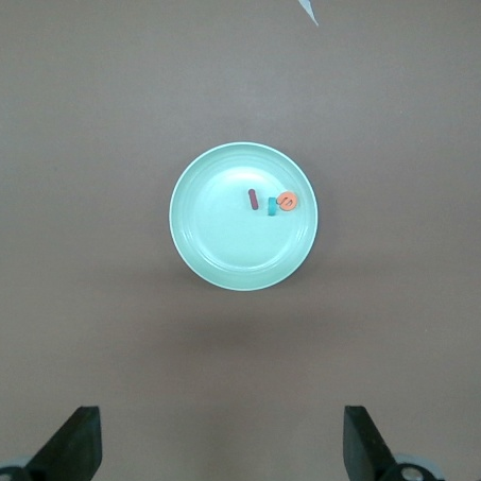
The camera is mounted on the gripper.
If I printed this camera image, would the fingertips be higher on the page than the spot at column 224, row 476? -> yes
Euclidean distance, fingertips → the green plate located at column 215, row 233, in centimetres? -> 42 cm
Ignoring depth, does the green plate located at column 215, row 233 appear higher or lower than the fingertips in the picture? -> higher
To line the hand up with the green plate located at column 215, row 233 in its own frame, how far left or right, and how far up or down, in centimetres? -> left by 4 cm, up by 6 cm
